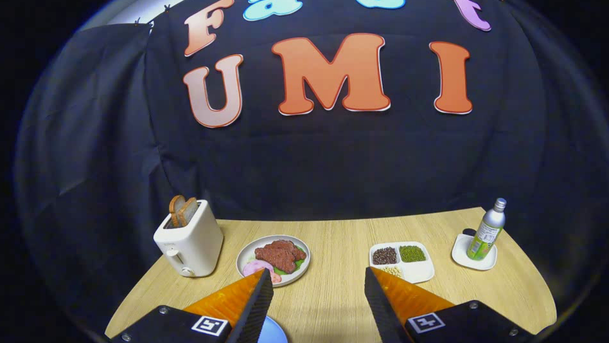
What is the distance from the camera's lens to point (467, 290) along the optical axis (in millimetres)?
271

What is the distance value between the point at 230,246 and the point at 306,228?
9.90 inches

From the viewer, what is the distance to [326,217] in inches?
31.04

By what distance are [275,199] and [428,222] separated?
562mm

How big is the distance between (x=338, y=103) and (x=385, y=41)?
0.287m

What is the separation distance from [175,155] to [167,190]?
0.195 metres

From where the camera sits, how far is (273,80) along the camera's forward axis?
0.624 meters

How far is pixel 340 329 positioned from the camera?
0.910ft

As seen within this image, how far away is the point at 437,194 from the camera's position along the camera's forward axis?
0.655m

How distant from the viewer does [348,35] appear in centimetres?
50.7

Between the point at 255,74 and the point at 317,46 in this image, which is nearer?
the point at 317,46

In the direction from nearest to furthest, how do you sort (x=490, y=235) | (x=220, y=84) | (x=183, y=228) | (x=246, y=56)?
1. (x=490, y=235)
2. (x=183, y=228)
3. (x=246, y=56)
4. (x=220, y=84)

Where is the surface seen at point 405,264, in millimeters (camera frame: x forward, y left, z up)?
(401, -230, -243)

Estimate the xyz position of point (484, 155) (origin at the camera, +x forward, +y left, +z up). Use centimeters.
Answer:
(55.5, -64.4, 8.3)

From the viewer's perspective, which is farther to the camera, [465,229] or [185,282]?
[465,229]

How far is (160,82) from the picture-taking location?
0.717m

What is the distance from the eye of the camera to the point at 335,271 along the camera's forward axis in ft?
1.464

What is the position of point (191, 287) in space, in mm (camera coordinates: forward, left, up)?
(402, 300, -332)

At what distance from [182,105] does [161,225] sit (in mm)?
582

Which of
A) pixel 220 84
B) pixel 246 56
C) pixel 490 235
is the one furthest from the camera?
pixel 220 84

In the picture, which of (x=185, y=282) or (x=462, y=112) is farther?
(x=462, y=112)

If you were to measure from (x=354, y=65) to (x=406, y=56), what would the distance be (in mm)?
171

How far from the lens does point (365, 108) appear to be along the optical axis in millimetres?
596
